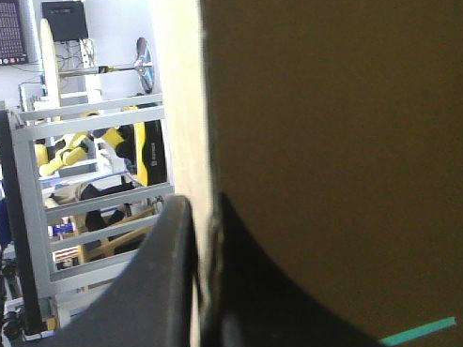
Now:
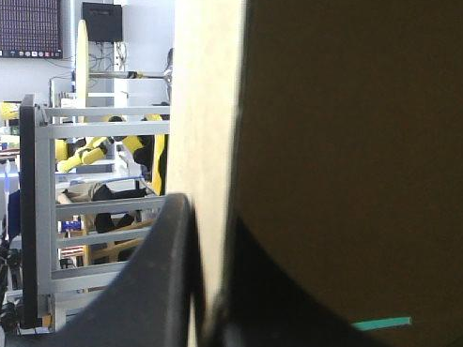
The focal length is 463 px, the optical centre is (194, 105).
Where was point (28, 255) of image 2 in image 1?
[23, 262]
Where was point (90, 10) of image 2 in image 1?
[51, 10]
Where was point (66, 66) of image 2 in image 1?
[33, 70]
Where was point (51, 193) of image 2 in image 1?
[37, 197]
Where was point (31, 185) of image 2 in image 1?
[16, 191]
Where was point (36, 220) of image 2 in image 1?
[26, 226]
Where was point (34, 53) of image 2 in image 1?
out of view
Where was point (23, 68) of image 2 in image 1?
out of view
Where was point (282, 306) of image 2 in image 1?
on the gripper
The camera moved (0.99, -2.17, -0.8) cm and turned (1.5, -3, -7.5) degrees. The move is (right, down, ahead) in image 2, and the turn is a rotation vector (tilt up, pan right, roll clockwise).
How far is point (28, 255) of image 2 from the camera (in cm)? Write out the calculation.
Match in image 1: (23, 262)
Lens distortion: small
Corrected for the turn = (23, 262) rotated by (-1.5, 3, 7.5) degrees = (29, 251)
Shift in y = 251 - 255 = -4 px, too small to triangulate
Depth ≈ 186.0 cm
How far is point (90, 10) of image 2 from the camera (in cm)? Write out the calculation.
Match in image 1: (51, 10)
Lens distortion: small
Corrected for the turn = (51, 10) rotated by (-1.5, 3, 7.5) degrees = (90, 8)
Shift in y = 8 - 10 = -2 px, too small to triangulate
Depth ≈ 586.0 cm
